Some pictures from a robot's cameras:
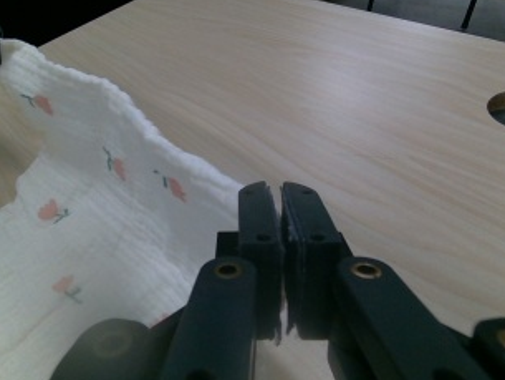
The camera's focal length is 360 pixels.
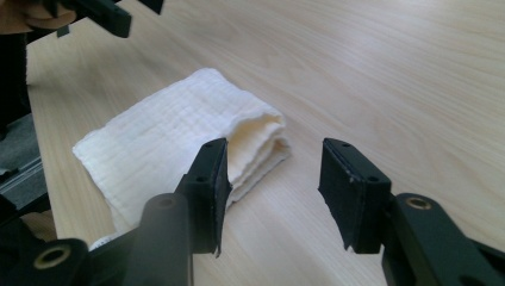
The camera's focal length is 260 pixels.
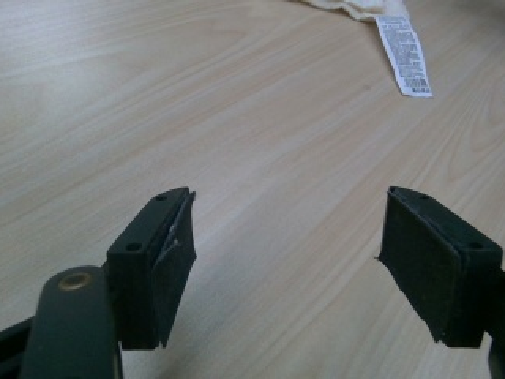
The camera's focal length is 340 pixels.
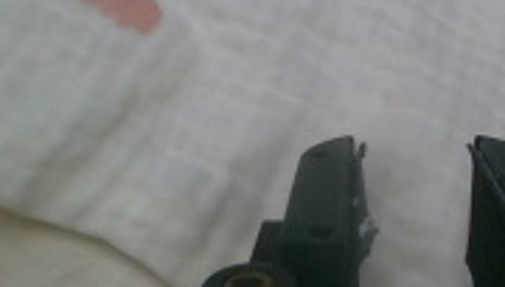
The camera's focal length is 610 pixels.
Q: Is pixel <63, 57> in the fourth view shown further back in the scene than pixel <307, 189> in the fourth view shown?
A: Yes
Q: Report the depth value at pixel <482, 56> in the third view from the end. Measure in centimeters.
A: 23.0 centimetres
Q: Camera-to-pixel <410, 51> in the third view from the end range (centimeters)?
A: 25.0 centimetres
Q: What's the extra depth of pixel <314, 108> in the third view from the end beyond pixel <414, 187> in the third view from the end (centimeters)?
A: 5.7 centimetres
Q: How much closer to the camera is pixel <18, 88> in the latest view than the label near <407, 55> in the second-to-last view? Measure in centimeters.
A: 12.2 centimetres
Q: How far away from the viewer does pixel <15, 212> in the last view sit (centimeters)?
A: 12.8 centimetres
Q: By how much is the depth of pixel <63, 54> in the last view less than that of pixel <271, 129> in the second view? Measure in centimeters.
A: 5.8 centimetres
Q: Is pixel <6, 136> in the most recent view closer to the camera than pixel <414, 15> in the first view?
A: Yes
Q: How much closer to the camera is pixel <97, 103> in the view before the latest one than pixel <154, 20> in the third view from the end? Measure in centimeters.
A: 22.0 centimetres
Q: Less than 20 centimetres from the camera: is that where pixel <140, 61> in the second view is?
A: No
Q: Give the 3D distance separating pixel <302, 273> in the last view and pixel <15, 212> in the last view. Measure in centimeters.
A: 7.4 centimetres
